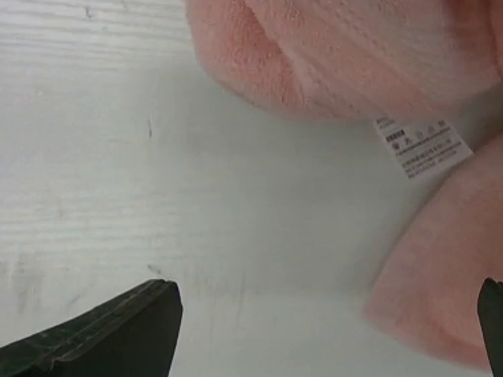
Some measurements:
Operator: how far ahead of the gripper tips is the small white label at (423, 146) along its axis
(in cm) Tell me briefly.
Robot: 8.5cm more.
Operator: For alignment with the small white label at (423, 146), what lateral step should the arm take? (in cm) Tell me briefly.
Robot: Roughly 4.2cm right for the small white label at (423, 146).
